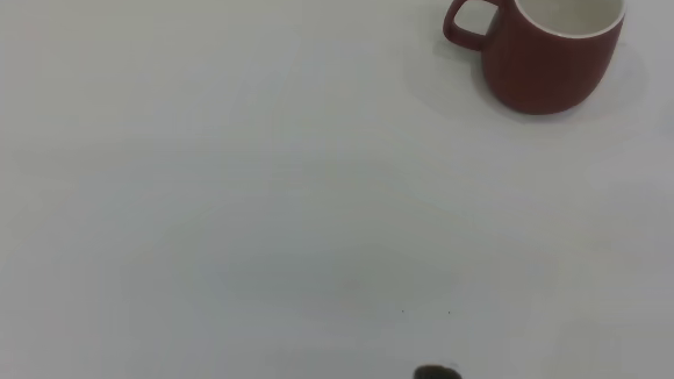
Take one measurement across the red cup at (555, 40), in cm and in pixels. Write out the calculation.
True size ~ 13.1 cm
Edges: (449, 40), (616, 40)
Size in pixels = 616 - 449 = 167 px
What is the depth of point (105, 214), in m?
0.541
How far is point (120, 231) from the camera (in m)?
0.535
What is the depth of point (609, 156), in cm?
55.6
